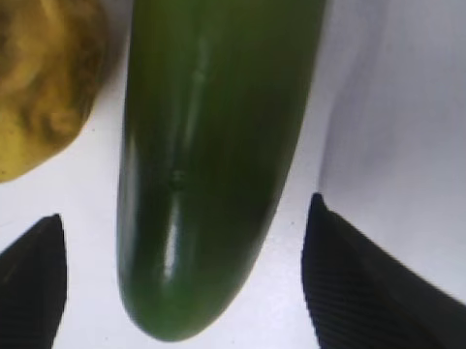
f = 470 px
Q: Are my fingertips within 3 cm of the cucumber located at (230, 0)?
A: No.
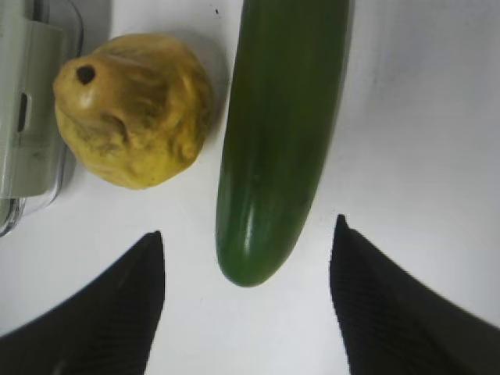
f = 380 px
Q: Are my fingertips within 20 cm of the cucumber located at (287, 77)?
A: Yes.
